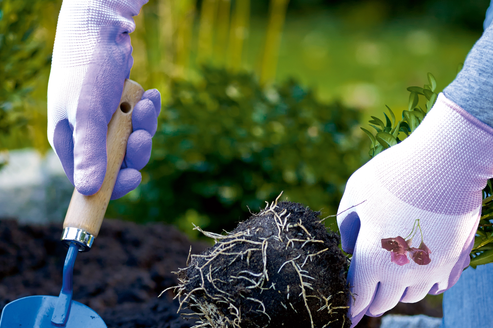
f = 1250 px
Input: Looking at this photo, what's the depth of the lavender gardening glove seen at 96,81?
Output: Maybe 100 cm.
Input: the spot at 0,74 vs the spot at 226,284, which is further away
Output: The spot at 0,74 is the more distant one.
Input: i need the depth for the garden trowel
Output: I'd say 103 cm.
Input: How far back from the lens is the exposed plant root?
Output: The exposed plant root sits about 96 cm away.
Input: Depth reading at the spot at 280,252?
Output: Roughly 96 cm.
